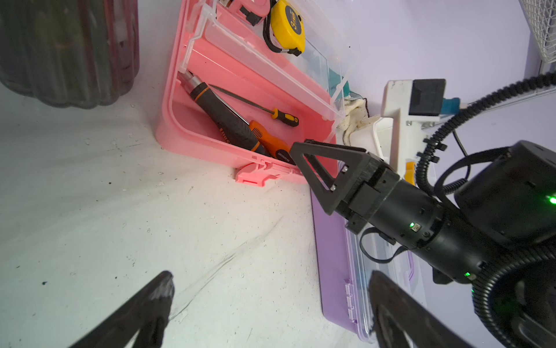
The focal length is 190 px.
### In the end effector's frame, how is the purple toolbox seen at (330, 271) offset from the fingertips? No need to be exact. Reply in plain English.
Using the gripper's own axes, the move from the fingertips to the purple toolbox seen at (330, 271) is 4 inches to the right, 8 inches down and 6 inches forward.

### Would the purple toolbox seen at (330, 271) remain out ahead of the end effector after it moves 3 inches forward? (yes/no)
yes

